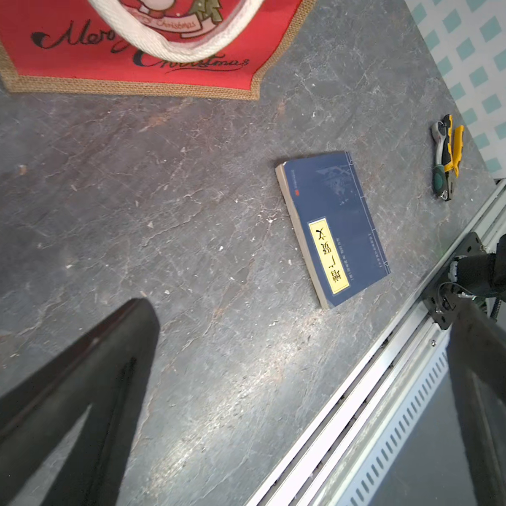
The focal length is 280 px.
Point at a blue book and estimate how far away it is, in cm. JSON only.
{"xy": [337, 238], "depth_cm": 36.1}
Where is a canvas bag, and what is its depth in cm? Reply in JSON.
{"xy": [211, 44], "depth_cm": 22.9}
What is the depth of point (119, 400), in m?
0.080
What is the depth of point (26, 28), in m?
0.207
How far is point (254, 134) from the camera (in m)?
0.347
